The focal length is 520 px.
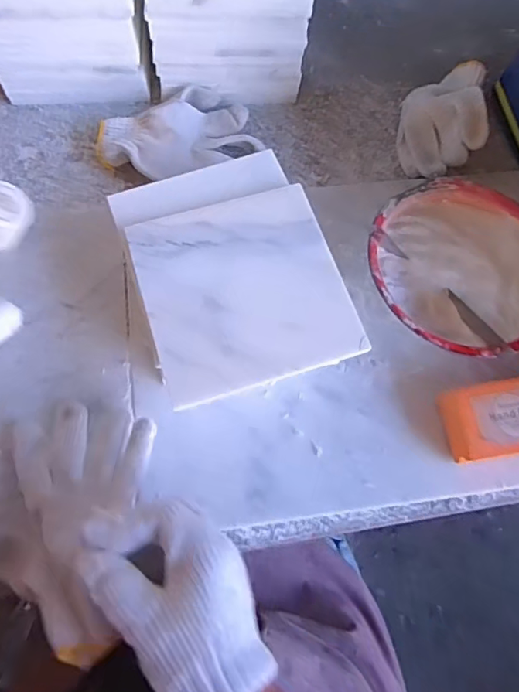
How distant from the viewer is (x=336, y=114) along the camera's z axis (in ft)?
1.848

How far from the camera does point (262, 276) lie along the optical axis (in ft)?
1.335

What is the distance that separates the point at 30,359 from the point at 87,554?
193 millimetres

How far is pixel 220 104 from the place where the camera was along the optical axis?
21.26 inches

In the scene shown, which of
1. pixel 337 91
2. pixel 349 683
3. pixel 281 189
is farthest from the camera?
pixel 337 91

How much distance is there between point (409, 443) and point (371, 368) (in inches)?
2.71

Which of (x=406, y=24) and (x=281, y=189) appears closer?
(x=281, y=189)

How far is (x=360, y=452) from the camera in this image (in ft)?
1.469

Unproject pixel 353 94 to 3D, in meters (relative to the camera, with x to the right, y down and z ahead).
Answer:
(0.108, -0.299, 0.574)

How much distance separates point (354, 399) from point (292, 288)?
0.390 ft

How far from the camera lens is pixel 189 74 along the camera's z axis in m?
0.504

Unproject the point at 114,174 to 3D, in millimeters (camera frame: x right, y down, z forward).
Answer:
(-153, -185, 514)

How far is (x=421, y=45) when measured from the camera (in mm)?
608

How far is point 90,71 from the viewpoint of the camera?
0.507 metres

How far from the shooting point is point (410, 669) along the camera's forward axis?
112.1cm

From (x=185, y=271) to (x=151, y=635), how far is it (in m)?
0.236

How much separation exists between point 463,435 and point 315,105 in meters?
0.384

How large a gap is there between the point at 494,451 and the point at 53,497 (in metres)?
0.339

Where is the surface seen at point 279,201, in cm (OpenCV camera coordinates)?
(1.5, -12.6, 42.2)

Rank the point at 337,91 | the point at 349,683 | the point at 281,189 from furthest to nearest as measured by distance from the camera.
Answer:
1. the point at 337,91
2. the point at 349,683
3. the point at 281,189

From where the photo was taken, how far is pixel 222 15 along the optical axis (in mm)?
445

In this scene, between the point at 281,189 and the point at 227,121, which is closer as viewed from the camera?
the point at 281,189
